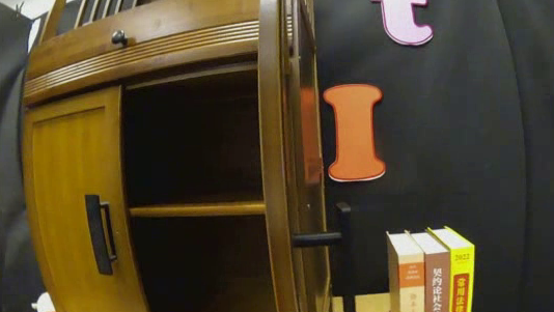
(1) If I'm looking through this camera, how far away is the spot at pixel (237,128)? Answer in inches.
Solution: 28.9 in
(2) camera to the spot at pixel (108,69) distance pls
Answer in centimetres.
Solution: 34.3 cm
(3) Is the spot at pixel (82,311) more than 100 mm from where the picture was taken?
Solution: Yes
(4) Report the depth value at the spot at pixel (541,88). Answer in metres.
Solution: 0.794 m
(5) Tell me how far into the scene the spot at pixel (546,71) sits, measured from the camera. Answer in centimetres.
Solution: 76.6 cm
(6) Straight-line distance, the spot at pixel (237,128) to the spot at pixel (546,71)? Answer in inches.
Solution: 37.9 in
